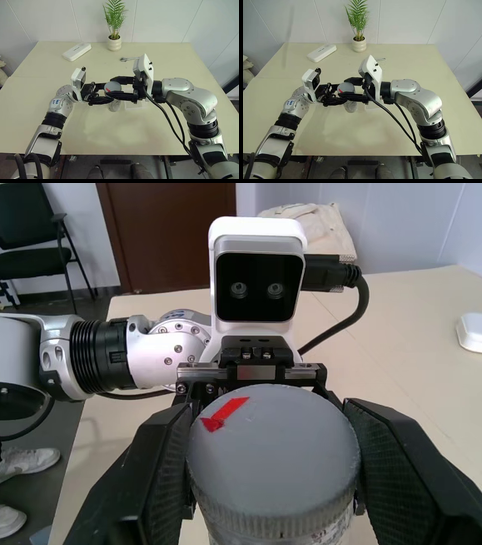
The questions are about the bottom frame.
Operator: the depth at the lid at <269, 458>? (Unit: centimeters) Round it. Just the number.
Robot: 8
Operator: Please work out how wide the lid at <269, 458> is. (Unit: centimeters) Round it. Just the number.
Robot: 4
